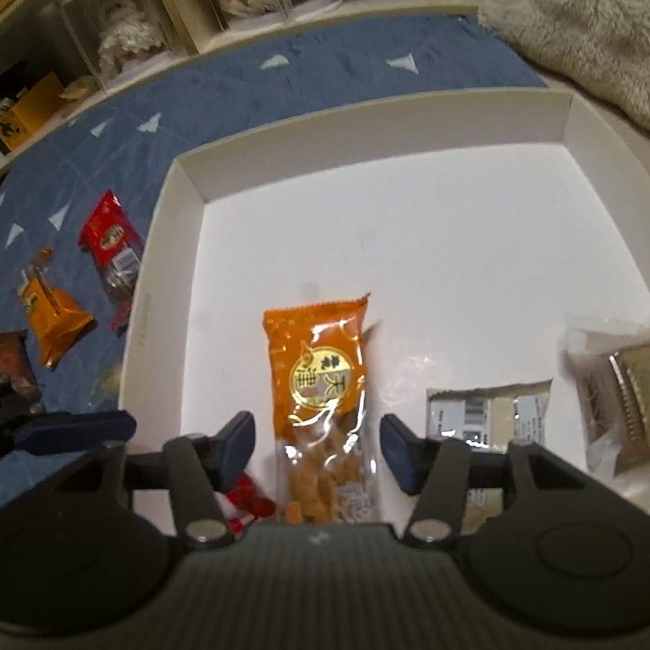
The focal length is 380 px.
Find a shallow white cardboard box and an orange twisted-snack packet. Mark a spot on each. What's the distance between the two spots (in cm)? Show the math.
Shallow white cardboard box: at (484, 217), depth ≈ 22.1 cm
Orange twisted-snack packet: at (314, 343), depth ≈ 18.0 cm
Gap in the image plane ≈ 13.6 cm
Depth gap = 22.1 - 18.0 = 4.1 cm
Straight-line distance = sqrt(gap in the image plane^2 + depth gap^2) = sqrt(13.6^2 + 4.1^2) = 14.2 cm
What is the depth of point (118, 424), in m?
0.15
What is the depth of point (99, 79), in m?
0.45
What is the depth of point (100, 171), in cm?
34.4
